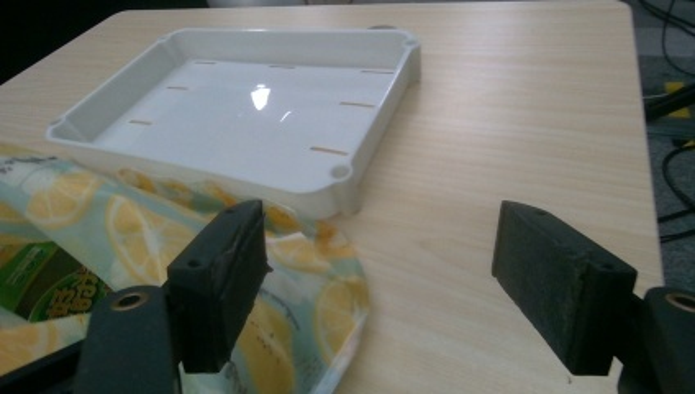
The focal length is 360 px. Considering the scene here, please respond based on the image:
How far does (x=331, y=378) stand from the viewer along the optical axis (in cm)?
17.4

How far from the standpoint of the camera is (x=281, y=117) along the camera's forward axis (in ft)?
1.124

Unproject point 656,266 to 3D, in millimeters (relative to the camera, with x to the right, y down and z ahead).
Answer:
(170, 38, 193)

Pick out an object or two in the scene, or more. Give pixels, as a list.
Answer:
- green package (41, 288)

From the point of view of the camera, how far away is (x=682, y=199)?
3.283ft

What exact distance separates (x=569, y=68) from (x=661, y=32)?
1.711 m

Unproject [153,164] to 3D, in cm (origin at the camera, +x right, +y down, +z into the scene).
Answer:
(-15.3, -2.6, 28.1)

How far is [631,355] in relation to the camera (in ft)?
0.216

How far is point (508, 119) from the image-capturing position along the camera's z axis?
0.287 meters

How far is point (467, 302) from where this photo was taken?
20.1 centimetres

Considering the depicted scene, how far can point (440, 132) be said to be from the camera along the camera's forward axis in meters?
0.292

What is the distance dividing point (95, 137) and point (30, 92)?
22.2cm

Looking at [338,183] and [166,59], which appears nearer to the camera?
[338,183]

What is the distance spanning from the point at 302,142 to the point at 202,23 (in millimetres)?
364

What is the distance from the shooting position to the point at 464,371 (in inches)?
7.04

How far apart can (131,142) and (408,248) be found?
0.307 meters

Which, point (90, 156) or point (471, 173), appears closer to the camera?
point (471, 173)

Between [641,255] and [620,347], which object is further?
[641,255]
